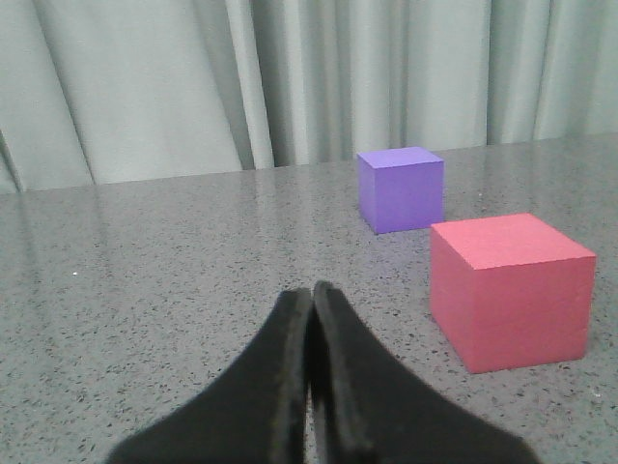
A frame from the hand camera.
From the viewpoint of this photo, pixel (468, 364) is 24.1 cm away.
From the viewpoint of this photo, pixel (120, 171) is 64.4 cm away.
From the viewpoint of this photo, pixel (85, 59) is 59.6 cm away.
From the viewpoint of this photo, pixel (564, 418) is 20.9 cm away.
From the viewpoint of this photo, pixel (77, 87) is 60.7 cm away.
From the viewpoint of this photo, pixel (487, 316) is 23.0 cm away.
In camera coordinates, pixel (292, 48) has a depth of 62.6 cm.
